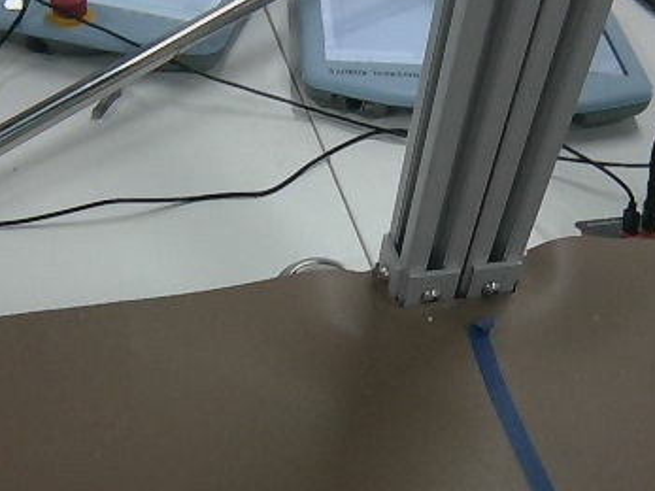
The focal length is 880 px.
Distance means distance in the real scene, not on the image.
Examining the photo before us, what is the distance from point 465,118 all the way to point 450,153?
0.053ft

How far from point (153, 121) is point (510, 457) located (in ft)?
1.430

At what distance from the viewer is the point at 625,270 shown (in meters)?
0.470

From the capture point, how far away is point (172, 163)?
67.0 cm

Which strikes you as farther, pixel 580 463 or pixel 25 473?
pixel 580 463

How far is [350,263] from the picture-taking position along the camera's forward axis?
0.608 metres

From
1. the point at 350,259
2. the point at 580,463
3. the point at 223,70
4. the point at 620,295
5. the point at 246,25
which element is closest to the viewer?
the point at 580,463

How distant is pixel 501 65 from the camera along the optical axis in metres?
0.345

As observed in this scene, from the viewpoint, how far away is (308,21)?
78.1 centimetres

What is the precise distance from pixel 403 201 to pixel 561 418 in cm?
12.4

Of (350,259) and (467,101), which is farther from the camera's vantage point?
(350,259)

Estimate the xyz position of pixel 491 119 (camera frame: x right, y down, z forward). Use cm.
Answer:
(6.8, -5.2, 36.2)

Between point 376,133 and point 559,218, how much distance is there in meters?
0.163

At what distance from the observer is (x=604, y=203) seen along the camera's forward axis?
68.3cm

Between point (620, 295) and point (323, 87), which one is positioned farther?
point (323, 87)

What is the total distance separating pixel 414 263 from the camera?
0.412 m

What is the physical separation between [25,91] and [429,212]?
0.444m

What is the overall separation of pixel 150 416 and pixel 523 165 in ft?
0.649

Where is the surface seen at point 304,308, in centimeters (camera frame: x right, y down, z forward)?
(-1.1, 3.1, 42.9)

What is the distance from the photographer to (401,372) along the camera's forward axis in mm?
406

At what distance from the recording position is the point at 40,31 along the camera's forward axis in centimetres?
73.0

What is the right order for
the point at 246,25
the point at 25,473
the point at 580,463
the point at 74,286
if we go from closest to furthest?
the point at 25,473
the point at 580,463
the point at 74,286
the point at 246,25

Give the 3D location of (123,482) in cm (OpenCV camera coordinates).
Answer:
(-8.2, 9.6, 35.2)
